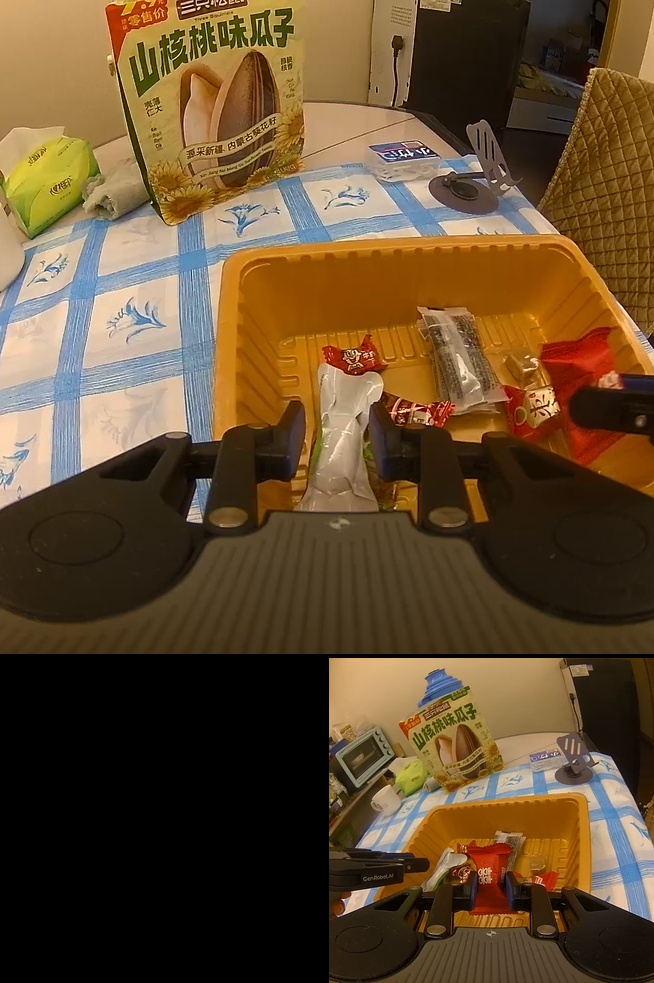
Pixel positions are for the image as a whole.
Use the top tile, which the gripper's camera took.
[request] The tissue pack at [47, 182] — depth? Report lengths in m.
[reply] 0.360 m.
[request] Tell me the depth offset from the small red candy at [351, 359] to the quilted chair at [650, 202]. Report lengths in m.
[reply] 0.240 m.
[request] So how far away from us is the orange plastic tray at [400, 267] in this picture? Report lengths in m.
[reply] 0.255 m.
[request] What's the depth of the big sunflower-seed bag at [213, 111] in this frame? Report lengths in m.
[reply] 0.313 m.
